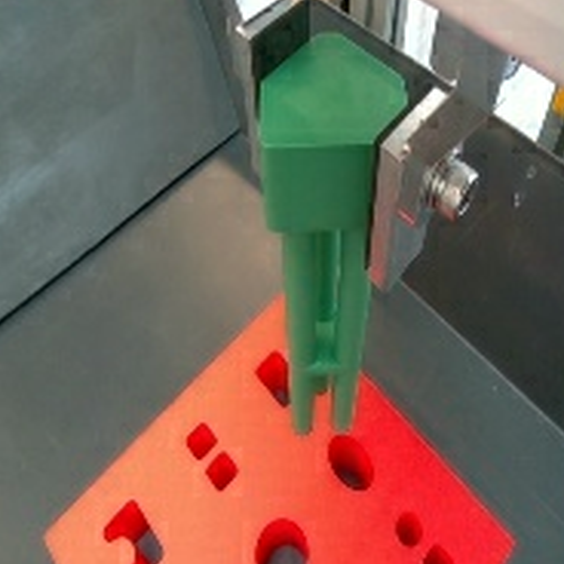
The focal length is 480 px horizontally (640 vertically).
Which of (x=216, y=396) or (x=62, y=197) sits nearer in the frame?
(x=216, y=396)

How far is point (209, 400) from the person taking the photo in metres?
0.373

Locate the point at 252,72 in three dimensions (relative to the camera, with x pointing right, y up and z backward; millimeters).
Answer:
(-8, 42, -130)

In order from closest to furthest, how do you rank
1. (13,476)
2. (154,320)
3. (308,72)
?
(308,72) → (13,476) → (154,320)

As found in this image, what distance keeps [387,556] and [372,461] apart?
51 mm

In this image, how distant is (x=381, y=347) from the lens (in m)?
0.444

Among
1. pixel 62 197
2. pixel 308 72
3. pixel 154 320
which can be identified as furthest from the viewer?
pixel 62 197

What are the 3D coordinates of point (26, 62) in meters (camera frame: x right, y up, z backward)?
(-0.252, 0.162, -0.487)

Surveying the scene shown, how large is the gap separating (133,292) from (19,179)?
138 mm

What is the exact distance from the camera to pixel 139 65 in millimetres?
538

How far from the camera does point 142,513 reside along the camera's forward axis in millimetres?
349

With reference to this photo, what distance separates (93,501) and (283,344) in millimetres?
164

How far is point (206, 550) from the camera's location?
0.321m

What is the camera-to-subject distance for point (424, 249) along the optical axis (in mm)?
441

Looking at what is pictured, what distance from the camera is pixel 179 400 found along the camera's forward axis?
37.4 cm

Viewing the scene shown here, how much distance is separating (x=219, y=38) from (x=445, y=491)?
0.444 meters

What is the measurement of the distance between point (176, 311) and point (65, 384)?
4.33 inches

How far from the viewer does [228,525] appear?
0.328m

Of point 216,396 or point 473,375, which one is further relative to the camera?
point 473,375

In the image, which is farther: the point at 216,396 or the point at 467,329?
the point at 467,329

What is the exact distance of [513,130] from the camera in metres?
0.339

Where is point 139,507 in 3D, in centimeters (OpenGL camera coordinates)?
(-10.0, -11.9, -33.7)
